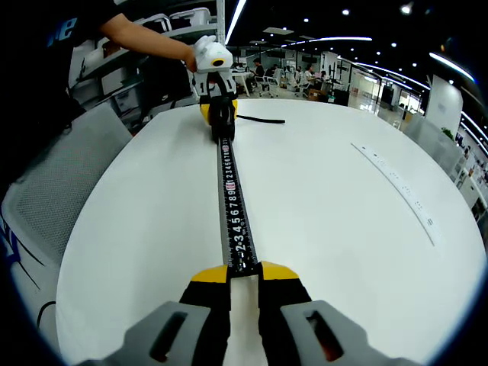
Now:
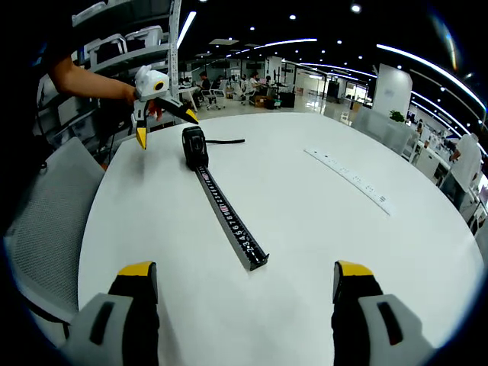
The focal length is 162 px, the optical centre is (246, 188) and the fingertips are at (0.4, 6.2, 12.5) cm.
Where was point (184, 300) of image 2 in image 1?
[145, 286]
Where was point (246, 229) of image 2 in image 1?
[247, 218]
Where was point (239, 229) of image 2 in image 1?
[238, 216]
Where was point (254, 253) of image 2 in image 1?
[243, 256]
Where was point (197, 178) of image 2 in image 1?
[216, 149]
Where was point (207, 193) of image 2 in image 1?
[218, 165]
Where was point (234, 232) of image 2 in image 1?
[229, 219]
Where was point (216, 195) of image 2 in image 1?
[229, 169]
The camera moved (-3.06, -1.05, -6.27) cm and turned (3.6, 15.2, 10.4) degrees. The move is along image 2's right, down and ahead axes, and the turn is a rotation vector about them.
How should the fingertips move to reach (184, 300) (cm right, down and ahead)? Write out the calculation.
Same point in image 1: (145, 286)
Lens distortion: too large to triangulate
Depth ≈ 14.3 cm
Right of the camera ≈ -7.1 cm
Down from the camera ≈ 12.9 cm
From the fingertips = (right, down, depth) − fingertips = (-7.1, 12.9, 14.3) − (0.4, 6.2, 12.5) = (-7.5, 6.7, 1.8) cm
If I closed now, would that point be between the fingertips? no
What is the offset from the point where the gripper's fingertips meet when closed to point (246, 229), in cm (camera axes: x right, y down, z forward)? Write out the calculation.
Same point in image 1: (247, 218)
Lens distortion: small
Corrected for the turn = (247, 218) rotated by (-3.6, -15.2, -10.4) degrees = (210, 233)
Parallax in x = 210 − 246 = -36 px
Pixels from centre = 210 − 246 = -36 px
Depth = (focal length × move right − pixels from centre × move ahead) ÷ parallax = (162 × (-3.06) − (-36) × (-6.27)) ÷ (-36) = (-495.72 − 225.72) ÷ (-36) = -721.44 ÷ (-36) = 20.0 cm
Right of the camera = (x − centre x) × depth ÷ focal length = (246 − 246) × 20.0 ÷ 162 = 0.0 cm
Down from the camera = (y − centre y) × depth ÷ focal length = (229 − 188) × 20.0 ÷ 162 = 5.1 cm
From the fingertips = (right, down, depth) − fingertips = (0.0, 5.1, 20.0) − (0.4, 6.2, 12.5) = (-0.4, -1.1, 7.5) cm
If I closed now, would that point be between the fingertips? no
